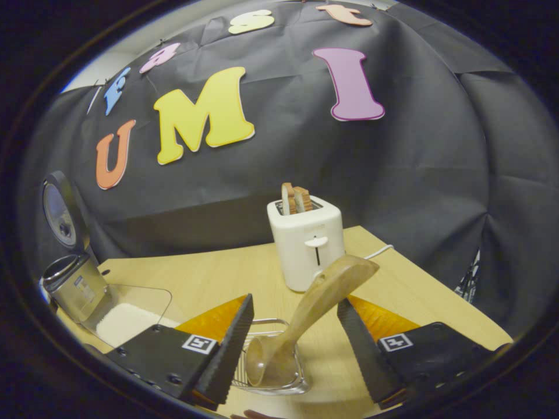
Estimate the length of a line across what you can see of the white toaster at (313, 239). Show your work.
Actual size: about 12.0 cm
Opposite edges: (276, 249), (342, 232)
Size in the image = sqrt((342 - 276)^2 + (249 - 232)^2) = 68 px
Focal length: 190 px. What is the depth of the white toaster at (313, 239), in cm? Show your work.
Depth = focal length * actual size / size in the image = 190 * 12.0 / 68 = 33.5 cm
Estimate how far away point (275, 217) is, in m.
0.35
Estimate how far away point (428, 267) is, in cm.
51.8
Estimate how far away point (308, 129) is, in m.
0.43
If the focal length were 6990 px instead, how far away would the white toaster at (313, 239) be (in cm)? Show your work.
Depth = focal length * actual size / size in the image = 6990 * 12.0 / 68 = 1233.5 cm
